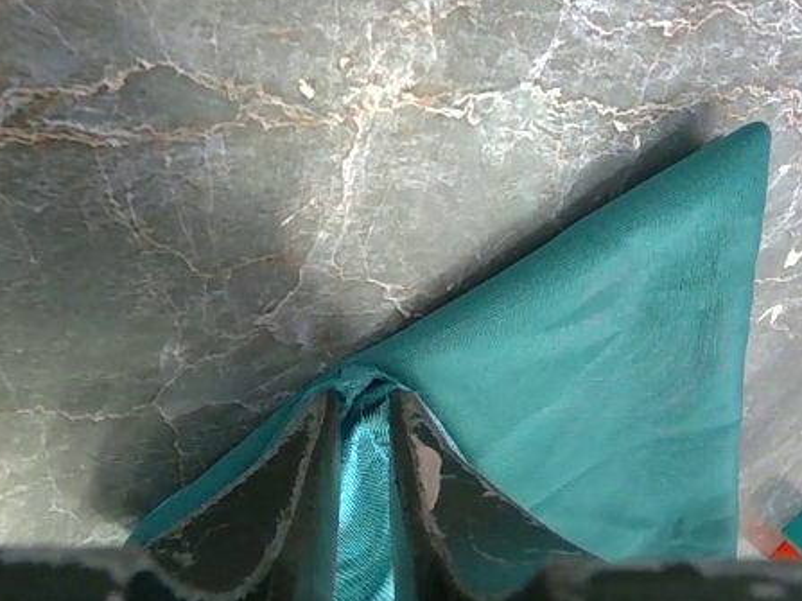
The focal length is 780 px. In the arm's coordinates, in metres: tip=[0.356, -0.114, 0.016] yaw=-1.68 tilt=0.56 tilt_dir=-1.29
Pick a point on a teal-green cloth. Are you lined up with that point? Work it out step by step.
Teal-green cloth: at (573, 368)
Where the gripper would land: (343, 384)
Offset right in the image ≈ 0.065 m
Offset up in the image ≈ -0.026 m (measured parallel to the ground, though from here the point appears above the landing spot)
Image right, in the arm's axes = (cos(yaw), sin(yaw)) = (cos(-1.68), sin(-1.68)) = (-0.109, -0.994)
Image up, in the arm's axes = (-sin(yaw), cos(yaw)) = (0.994, -0.109)
Move = offset right · image right + offset up · image up = 0.065 · (-0.109, -0.994) + (-0.026) · (0.994, -0.109) = (-0.033, -0.062) m
Goal = tip + move = (0.356, -0.114) + (-0.033, -0.062) = (0.323, -0.176) m
Distance to move = √((-0.033)² + (-0.062)²) = 0.070 m
Lined up (within 0.02 m)? 0.070 ≥ 0.02, so no
